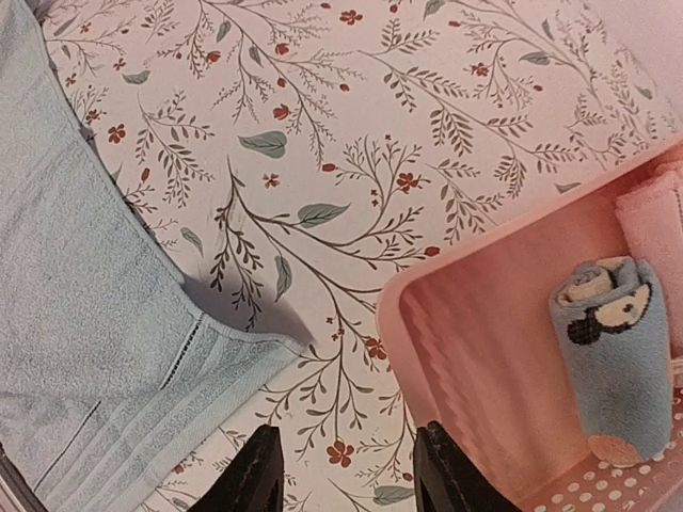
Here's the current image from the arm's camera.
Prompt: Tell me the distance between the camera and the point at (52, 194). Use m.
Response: The point at (52, 194) sits 0.222 m from the camera.

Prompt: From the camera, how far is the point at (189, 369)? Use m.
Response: The camera's distance to the point at (189, 369) comes out to 0.192 m.

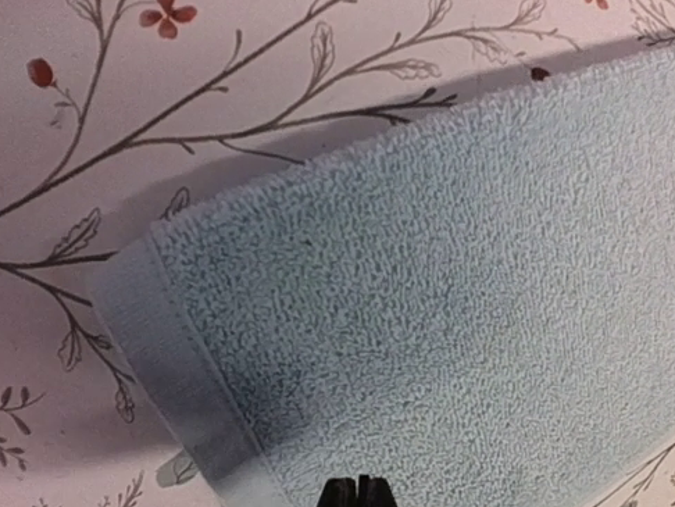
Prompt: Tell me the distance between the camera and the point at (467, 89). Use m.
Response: The point at (467, 89) sits 0.116 m from the camera.

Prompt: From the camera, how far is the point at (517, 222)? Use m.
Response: The camera's distance to the point at (517, 222) comes out to 0.125 m.

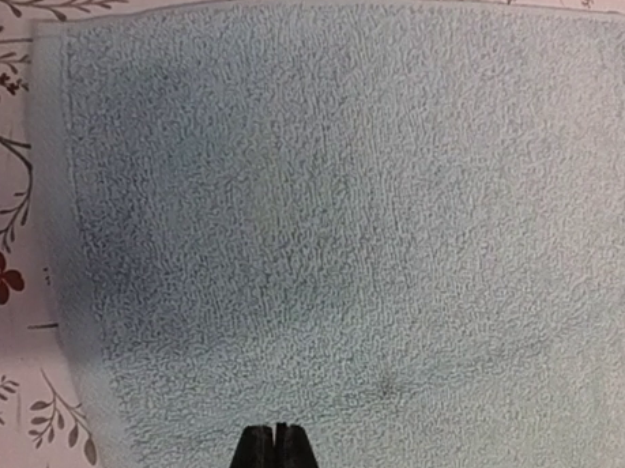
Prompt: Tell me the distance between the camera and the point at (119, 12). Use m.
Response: The point at (119, 12) sits 0.142 m from the camera.

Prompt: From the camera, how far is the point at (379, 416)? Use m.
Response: The camera's distance to the point at (379, 416) comes out to 0.174 m.

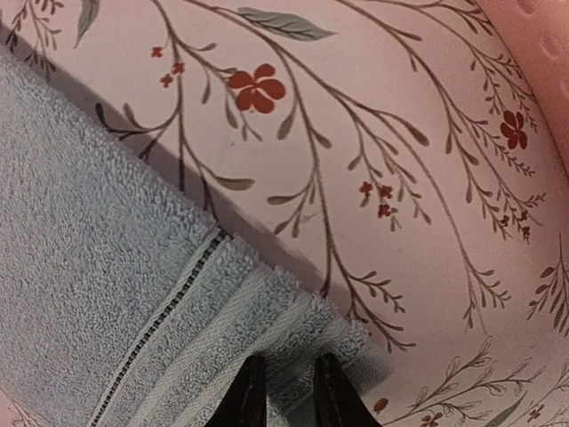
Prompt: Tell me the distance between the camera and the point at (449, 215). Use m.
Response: The point at (449, 215) sits 0.089 m from the camera.

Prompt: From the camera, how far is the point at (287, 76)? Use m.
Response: The camera's distance to the point at (287, 76) comes out to 0.081 m.

